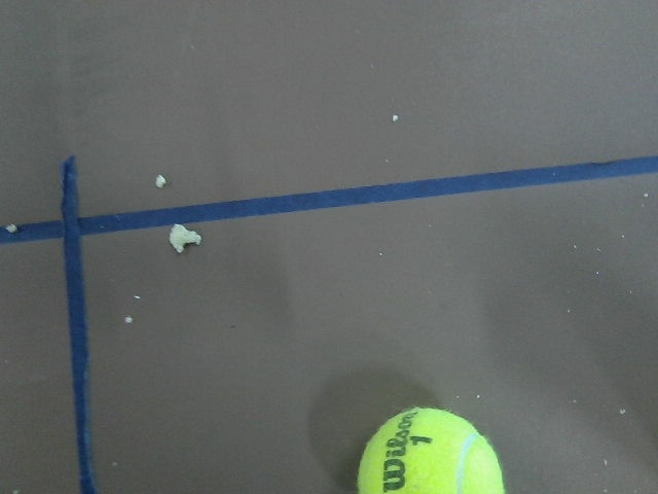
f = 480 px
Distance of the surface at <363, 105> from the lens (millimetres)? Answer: 274 millimetres
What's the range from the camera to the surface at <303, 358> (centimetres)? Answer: 26.7 centimetres
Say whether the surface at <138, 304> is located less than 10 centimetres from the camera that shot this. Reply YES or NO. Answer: NO
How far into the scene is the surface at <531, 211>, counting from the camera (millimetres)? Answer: 274 millimetres
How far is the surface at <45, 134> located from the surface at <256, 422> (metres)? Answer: 0.200 metres
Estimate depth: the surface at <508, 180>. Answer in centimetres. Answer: 27.4 centimetres
